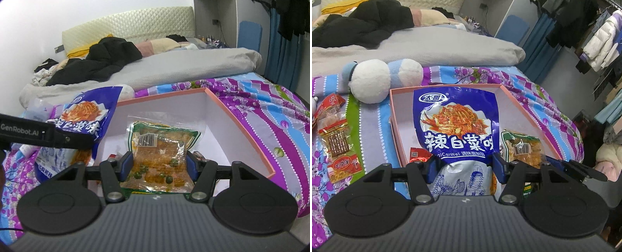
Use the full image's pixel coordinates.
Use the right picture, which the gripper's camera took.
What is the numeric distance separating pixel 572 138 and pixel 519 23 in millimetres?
1521

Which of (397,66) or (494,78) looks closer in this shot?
(397,66)

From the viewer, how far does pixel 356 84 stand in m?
0.302

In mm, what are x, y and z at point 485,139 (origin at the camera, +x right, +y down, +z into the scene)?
(20, 19, 157)

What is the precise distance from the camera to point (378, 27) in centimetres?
52.1

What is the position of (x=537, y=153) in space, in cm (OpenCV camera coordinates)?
(11.4, 5.0, 21.2)

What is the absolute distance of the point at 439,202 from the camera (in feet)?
0.190

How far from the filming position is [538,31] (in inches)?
73.48

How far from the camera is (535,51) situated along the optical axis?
2.033 m

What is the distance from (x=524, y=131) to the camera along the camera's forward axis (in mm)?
416

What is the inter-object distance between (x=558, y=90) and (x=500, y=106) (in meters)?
2.132

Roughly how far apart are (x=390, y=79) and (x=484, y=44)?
0.682 meters

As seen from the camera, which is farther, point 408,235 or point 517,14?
point 517,14

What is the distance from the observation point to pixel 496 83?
2.047 feet

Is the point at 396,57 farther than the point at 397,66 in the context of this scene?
Yes

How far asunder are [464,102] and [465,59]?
1.781 feet

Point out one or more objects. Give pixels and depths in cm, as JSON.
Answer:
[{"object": "pink box", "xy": [514, 111], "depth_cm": 43.3}, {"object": "blue kimchi bag", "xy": [456, 124], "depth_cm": 15.5}]

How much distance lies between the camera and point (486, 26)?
5.832ft
